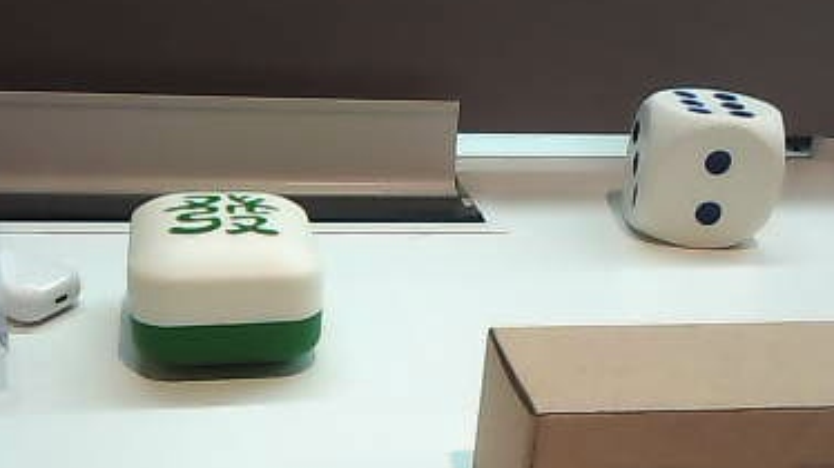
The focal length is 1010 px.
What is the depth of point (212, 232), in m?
0.452
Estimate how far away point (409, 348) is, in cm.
49.7
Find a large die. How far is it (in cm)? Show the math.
Pixel: (708, 148)
Edges: (696, 245), (713, 90)
Size in the image = √((713 - 696)² + (245 - 90)²) = 156 px
Actual size ≈ 10.1 cm
Depth = focal length × actual size / size in the image = 1010 × 10.1 / 156 = 65.4 cm
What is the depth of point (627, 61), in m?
0.744
